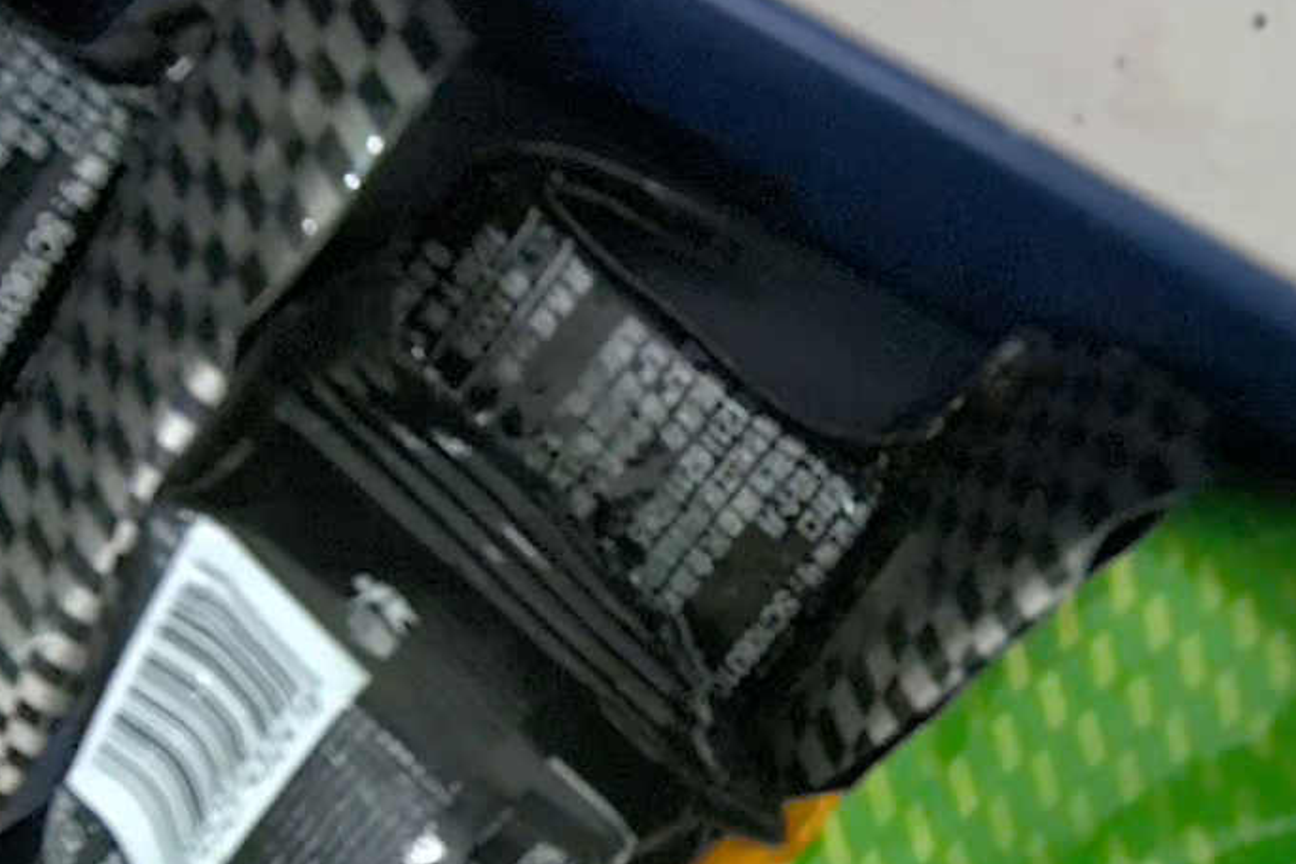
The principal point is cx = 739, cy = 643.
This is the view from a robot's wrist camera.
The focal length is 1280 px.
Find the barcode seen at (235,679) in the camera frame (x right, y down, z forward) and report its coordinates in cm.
(-3.4, 0.4, 8.7)
